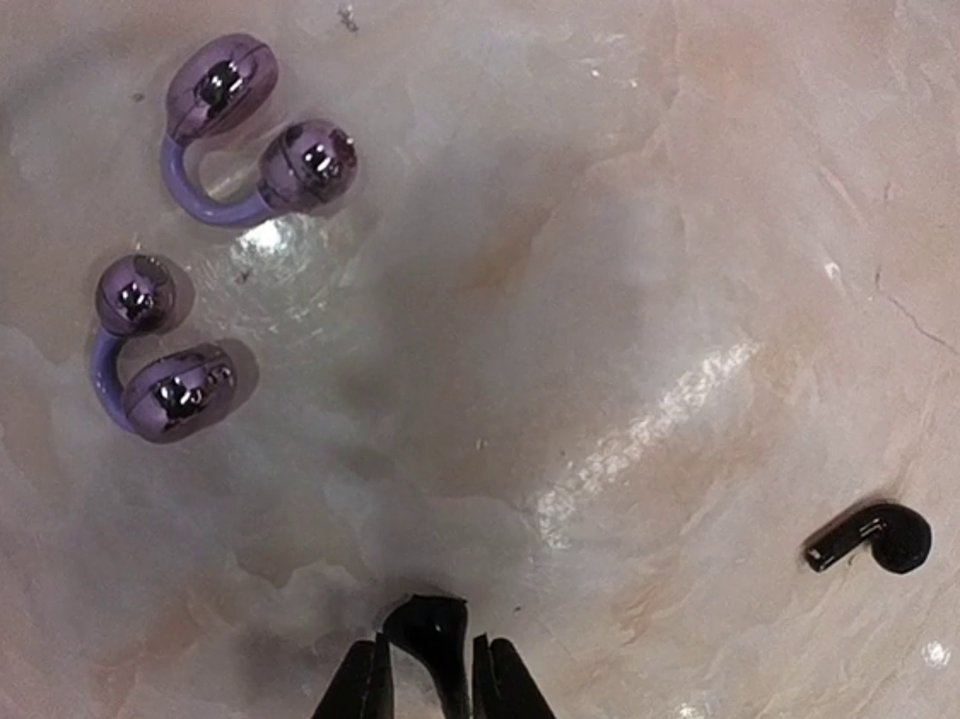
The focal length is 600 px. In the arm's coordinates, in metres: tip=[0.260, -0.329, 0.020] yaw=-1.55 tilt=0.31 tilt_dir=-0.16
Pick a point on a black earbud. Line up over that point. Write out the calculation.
Black earbud: pixel (897, 533)
Going straight down, the gripper lands at: (428, 642)
Gap right in the picture: about 0.106 m
Gap up in the picture: about 0.009 m
Picture right, in the arm's axes = (cos(yaw), sin(yaw)) = (cos(-1.55), sin(-1.55)) = (0.021, -1.000)
Picture up, in the arm's axes = (-sin(yaw), cos(yaw)) = (1.000, 0.021)
Move = gap right * picture right + gap up * picture up = 0.106 * (0.021, -1.000) + 0.009 * (1.000, 0.021) = (0.011, -0.106) m
New position = tip + move = (0.260, -0.329) + (0.011, -0.106) = (0.271, -0.435) m
Distance to move = sqrt(0.011^2 + (-0.106)^2) = 0.107 m
Lined up before moving (within 0.02 m)? 0.107 >= 0.02, so no
